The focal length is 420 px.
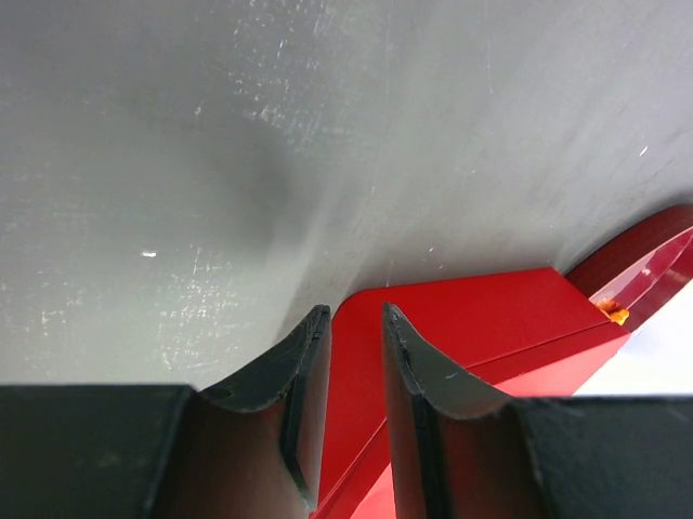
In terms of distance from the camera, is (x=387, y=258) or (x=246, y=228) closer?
(x=246, y=228)

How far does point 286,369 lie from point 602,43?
0.18 m

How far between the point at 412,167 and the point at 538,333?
0.414 feet

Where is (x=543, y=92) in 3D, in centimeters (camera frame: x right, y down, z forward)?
(7.7, -6.8, 16.9)

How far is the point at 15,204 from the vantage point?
10.2 cm

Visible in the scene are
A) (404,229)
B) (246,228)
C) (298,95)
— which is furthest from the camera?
(404,229)

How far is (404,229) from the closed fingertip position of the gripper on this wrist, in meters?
0.06

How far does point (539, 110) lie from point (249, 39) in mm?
128

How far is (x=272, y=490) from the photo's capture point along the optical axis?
0.202 feet

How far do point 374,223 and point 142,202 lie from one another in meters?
0.09

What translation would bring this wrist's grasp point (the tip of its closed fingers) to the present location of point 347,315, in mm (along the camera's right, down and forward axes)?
(-3, 7, 50)

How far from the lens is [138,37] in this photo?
90mm

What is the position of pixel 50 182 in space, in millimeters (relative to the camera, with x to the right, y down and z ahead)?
(-74, -19, 102)

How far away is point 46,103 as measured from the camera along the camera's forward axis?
3.56 inches

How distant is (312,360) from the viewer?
9.4cm

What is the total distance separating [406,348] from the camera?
10.1 centimetres

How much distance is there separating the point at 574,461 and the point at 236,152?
0.371ft

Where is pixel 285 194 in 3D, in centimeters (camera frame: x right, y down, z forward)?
(-2.2, -2.2, 14.1)

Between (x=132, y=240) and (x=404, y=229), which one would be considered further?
(x=404, y=229)

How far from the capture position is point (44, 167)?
99mm

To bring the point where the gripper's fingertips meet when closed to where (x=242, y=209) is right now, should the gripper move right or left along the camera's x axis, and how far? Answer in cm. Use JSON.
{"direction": "left", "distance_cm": 3.6}

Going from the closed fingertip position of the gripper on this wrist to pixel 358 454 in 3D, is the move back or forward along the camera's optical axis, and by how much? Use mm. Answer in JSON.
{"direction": "forward", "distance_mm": 20}

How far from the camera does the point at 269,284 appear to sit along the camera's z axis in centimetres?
16.8

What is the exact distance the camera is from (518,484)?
32 mm

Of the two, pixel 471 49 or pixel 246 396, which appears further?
pixel 471 49

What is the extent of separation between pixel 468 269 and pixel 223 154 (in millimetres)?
166

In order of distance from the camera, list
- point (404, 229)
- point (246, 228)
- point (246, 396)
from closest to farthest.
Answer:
point (246, 396) < point (246, 228) < point (404, 229)
